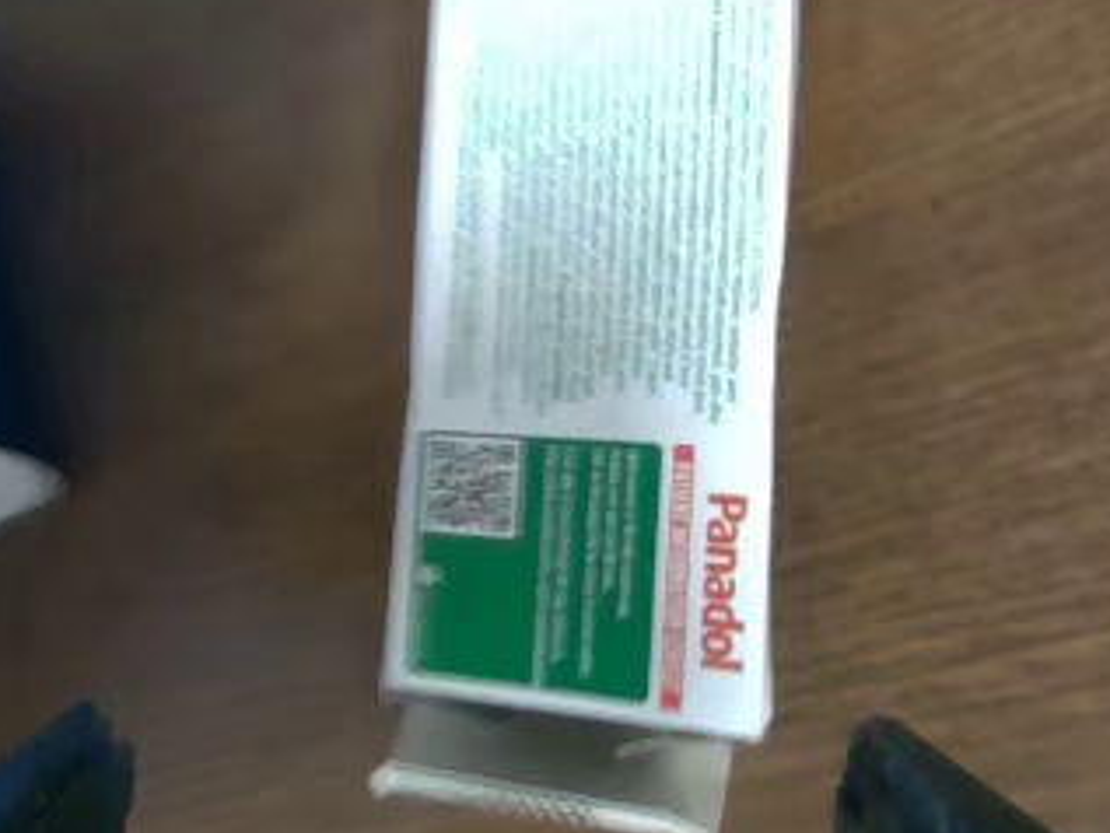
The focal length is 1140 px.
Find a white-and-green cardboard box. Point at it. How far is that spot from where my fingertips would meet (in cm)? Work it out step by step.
Where the fingertips would meet: at (470, 770), depth ~ 9.5 cm
White-and-green cardboard box: at (579, 561), depth ~ 17.6 cm
Forward = object depth - fingertip depth = 17.6 - 9.5 = 8.1 cm
Right of the fingertips ~ 1.7 cm
Down from the fingertips ~ -0.2 cm
Total distance = sqrt(forward**2 + right**2 + down**2) = sqrt(8.1**2 + 1.7**2 + (-0.2)**2) = 8.3 cm
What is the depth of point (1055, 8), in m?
0.158
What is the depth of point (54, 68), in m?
0.240
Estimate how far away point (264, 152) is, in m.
0.214
